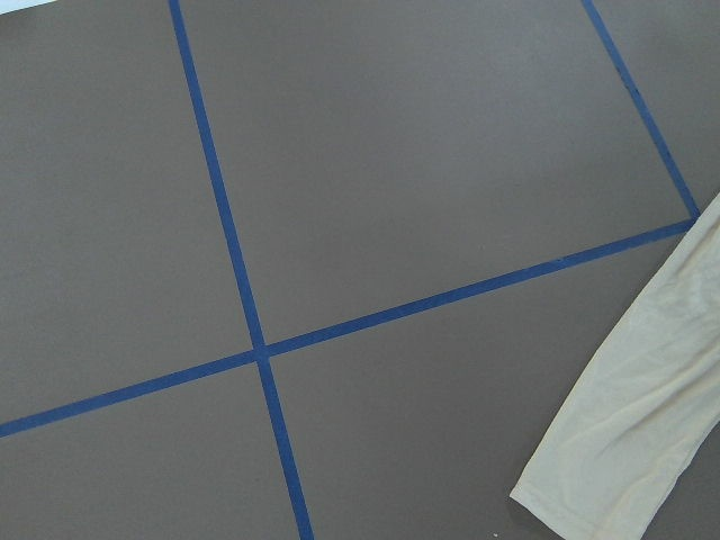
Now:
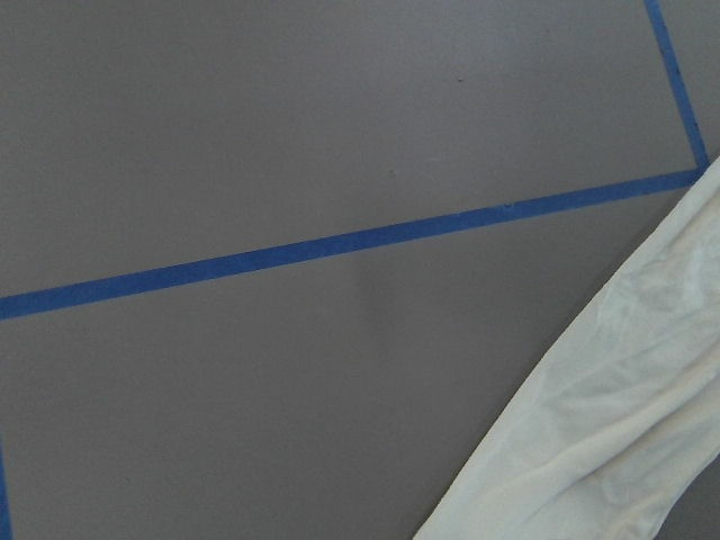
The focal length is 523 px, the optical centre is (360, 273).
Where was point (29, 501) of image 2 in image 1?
[303, 453]
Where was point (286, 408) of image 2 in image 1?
[437, 394]
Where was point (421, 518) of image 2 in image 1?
[527, 457]
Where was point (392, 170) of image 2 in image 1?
[482, 246]
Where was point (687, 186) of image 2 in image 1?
[685, 231]
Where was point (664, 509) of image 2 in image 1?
[693, 447]
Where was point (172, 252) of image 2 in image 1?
[361, 309]
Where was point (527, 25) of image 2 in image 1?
[558, 142]
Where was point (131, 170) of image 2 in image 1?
[333, 265]
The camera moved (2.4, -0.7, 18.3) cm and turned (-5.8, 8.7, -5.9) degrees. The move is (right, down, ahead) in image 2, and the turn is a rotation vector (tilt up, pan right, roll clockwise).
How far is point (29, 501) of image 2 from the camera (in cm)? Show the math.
Same point in image 1: (303, 453)
Lens distortion: small
Corrected for the turn = (303, 453) rotated by (5.8, -8.7, 5.9) degrees = (208, 389)
Disparity in x = 208 - 29 = 179 px
Pixels from centre = 208 - 360 = -152 px
Depth = (focal length * move right - pixels from centre * move ahead) / disparity = (523 * 2.4 - (-152) * 18.3) / 179 = (1255.2 - (-2781.6)) / 179 = 4036.8 / 179 = 22.6 cm
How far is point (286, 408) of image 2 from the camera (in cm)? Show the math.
Same point in image 1: (437, 394)
Lens distortion: small
Corrected for the turn = (437, 394) rotated by (5.8, -8.7, 5.9) degrees = (347, 341)
Disparity in y = 341 - 408 = -67 px
Pixels from centre = 341 - 273 = 68 px
Depth = (focal length * move down - pixels from centre * move ahead) / disparity = (523 * (-0.7) - 68 * 18.3) / (-67) = (-366.1 - 1244.4) / (-67) = -1610.5 / (-67) = 24.0 cm
